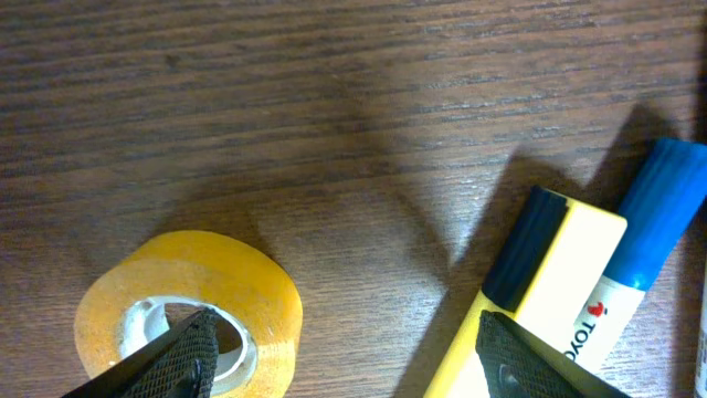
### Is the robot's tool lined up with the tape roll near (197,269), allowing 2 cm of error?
nope

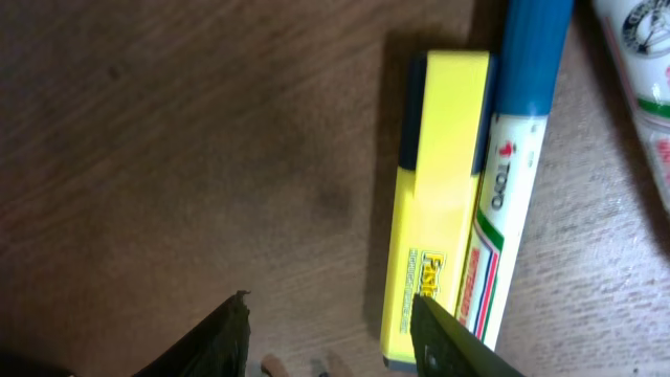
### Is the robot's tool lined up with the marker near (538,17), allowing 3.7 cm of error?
nope

